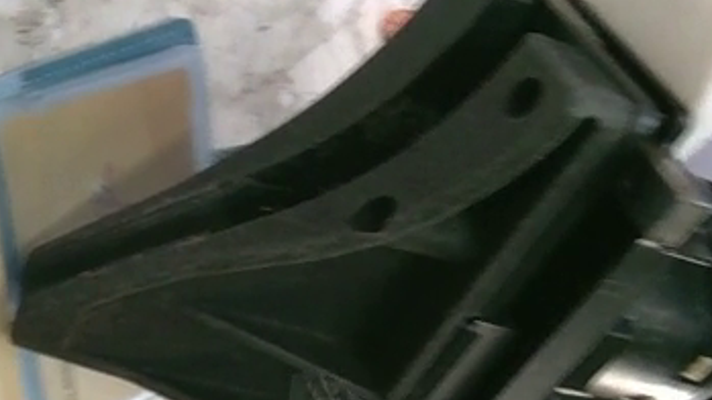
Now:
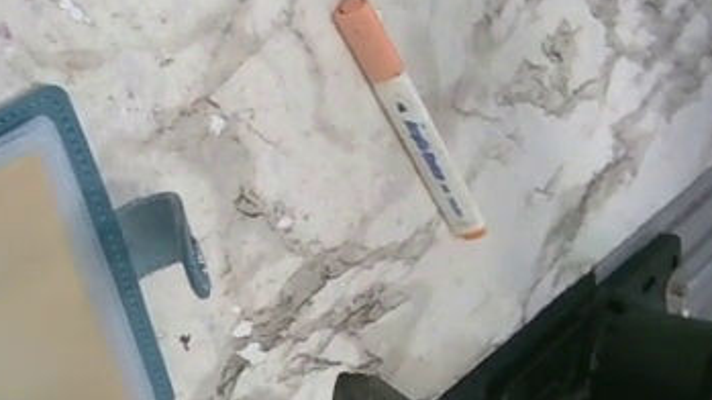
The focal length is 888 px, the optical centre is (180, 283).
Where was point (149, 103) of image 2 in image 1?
[244, 62]
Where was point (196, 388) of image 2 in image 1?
hidden
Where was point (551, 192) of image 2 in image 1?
hidden
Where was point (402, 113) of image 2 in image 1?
hidden
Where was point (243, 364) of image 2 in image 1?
hidden
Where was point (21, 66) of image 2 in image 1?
out of view
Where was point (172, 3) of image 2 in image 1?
out of view
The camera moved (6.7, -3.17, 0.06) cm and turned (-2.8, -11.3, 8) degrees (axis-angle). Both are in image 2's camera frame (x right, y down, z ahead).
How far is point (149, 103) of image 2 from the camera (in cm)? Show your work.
Same point in image 1: (244, 62)
Lens distortion: small
Corrected for the turn = (244, 62) rotated by (2.8, 11.3, -8) degrees = (390, -12)
Shift in x = 390 − 149 = 241 px
Pixels from centre = 390 − 180 = 210 px
Depth = (focal length × move right − pixels from centre × move ahead) / shift = (888 × 6.7 − 210 × 0.06) / 241 = (5949.6 − 12.6) / 241 = 5937 / 241 = 24.6 cm
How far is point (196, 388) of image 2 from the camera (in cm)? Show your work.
Same point in image 1: hidden, so can't triangulate
Depth by eye ≈ 28.0 cm
